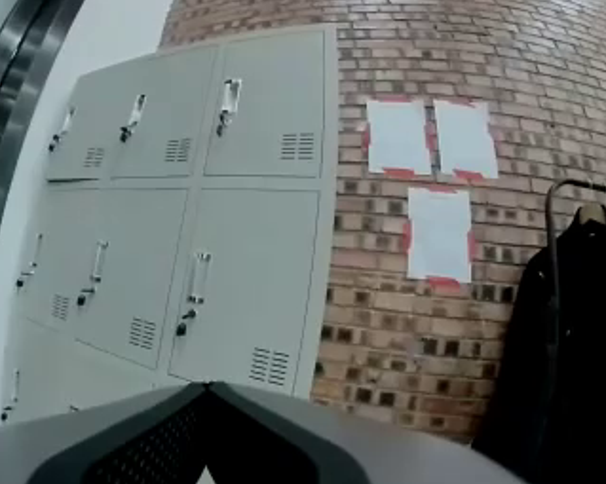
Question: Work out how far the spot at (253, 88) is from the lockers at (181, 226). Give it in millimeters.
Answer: 378

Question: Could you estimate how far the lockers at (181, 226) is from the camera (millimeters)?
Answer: 588

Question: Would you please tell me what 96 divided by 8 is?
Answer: 96 divided by 8 is 12.

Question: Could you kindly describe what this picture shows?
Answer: It shows a bank of metal lockers against a brick wall with three taped sheets of paper, a dark garment hanging on the right, and part of a gripper at the bottom.

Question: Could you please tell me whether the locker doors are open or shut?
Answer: The locker doors appear to be shut.

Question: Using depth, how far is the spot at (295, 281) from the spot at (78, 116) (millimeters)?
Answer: 877

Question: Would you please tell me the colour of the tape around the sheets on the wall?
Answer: The tape is red.

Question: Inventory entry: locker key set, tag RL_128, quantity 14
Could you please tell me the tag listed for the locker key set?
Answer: RL_128

